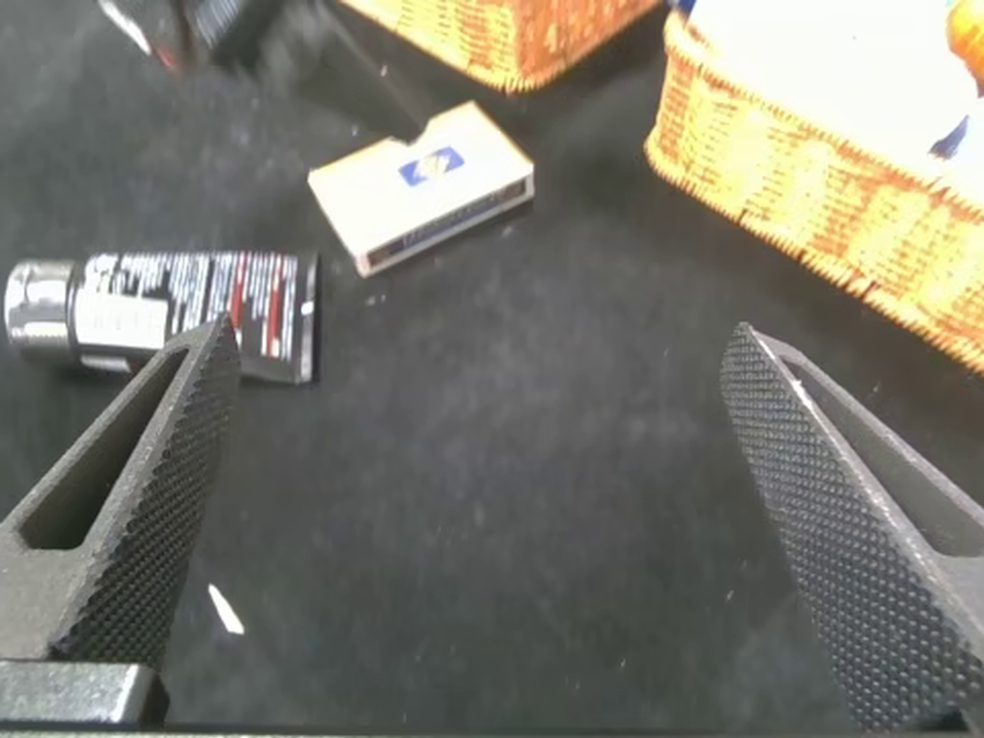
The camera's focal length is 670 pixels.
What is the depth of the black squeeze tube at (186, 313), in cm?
28.2
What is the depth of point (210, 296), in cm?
29.7
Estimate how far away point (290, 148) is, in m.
0.38
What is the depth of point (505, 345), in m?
0.29
